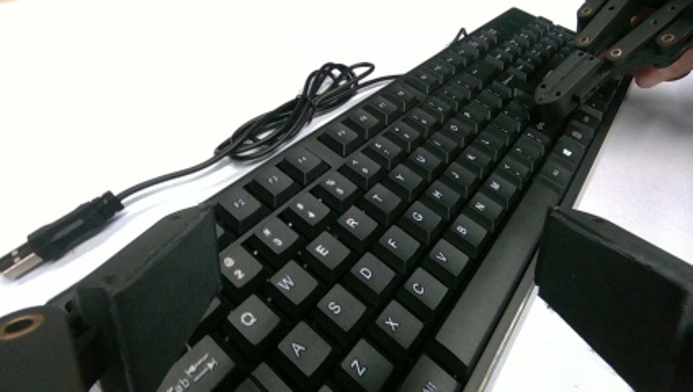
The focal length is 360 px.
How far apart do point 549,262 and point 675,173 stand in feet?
0.772

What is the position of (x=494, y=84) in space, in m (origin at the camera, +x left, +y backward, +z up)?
(-0.103, -0.246, 0.078)

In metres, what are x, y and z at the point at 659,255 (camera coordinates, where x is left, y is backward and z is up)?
(-0.055, -0.062, -0.010)

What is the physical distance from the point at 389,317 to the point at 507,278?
2.22 inches

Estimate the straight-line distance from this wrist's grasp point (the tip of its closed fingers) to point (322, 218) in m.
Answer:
0.042

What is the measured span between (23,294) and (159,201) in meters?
0.060

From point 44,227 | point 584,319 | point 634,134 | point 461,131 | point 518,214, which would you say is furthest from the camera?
point 634,134

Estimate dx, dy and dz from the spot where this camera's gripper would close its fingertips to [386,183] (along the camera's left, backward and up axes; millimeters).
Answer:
(-10, -59, 13)

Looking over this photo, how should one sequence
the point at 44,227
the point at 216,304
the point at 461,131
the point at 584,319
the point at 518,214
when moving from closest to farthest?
1. the point at 584,319
2. the point at 216,304
3. the point at 44,227
4. the point at 518,214
5. the point at 461,131

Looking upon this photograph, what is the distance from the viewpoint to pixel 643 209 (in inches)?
8.23

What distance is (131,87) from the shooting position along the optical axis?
8.79 inches

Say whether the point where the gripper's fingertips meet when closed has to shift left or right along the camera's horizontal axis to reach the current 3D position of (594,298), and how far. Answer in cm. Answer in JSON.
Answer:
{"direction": "right", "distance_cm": 3.9}

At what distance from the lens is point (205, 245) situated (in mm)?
86

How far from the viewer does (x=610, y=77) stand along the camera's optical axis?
0.212 meters

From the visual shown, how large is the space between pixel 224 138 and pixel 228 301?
110 millimetres

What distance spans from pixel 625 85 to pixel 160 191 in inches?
13.78

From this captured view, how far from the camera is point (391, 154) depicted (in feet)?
0.600

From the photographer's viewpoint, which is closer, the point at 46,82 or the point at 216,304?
the point at 216,304

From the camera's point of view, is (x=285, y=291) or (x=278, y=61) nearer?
(x=285, y=291)

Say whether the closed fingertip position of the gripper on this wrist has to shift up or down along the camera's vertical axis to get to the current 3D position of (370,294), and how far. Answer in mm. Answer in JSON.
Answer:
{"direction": "down", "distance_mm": 30}

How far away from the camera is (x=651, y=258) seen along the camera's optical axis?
0.060 m

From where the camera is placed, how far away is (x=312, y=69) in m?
0.264

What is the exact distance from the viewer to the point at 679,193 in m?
0.223

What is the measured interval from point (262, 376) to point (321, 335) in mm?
23

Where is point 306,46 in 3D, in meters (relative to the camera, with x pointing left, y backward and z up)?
(0.032, -0.283, 0.120)

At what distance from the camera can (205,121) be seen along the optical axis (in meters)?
0.212

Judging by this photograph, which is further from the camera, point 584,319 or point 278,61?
point 278,61
